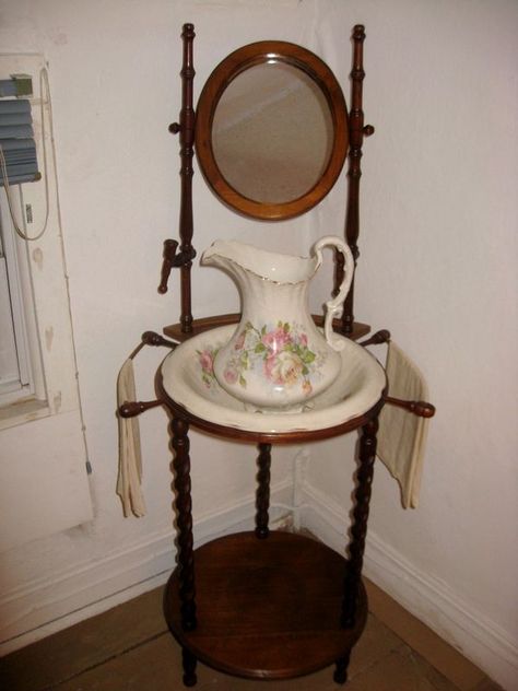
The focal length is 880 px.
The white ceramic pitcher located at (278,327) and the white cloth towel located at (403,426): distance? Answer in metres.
Roughly 0.38 m.
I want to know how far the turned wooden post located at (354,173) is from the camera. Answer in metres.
Roughly 1.69 m.
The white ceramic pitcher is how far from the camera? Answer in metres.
Roughly 1.50 m.
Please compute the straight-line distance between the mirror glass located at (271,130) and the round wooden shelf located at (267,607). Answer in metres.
Roughly 0.94 m.
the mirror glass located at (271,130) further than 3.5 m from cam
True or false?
False.
